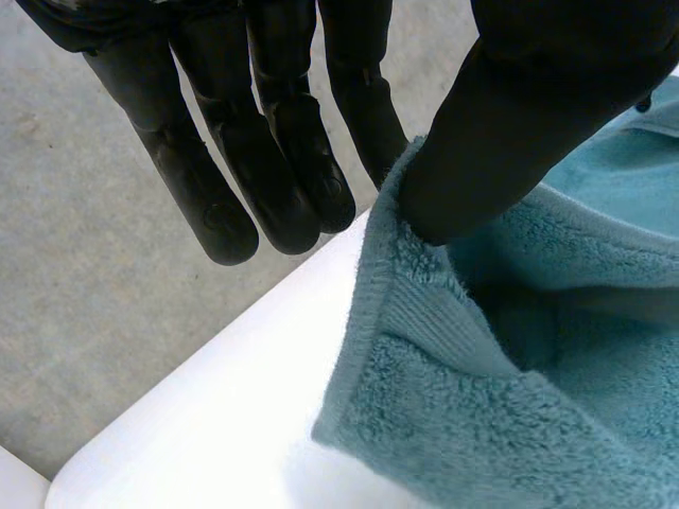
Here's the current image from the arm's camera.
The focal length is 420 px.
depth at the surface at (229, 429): 0.475 metres
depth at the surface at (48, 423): 0.621 metres
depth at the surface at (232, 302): 0.723 metres
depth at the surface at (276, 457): 0.398 metres
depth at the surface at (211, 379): 0.599 metres
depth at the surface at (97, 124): 0.602 metres
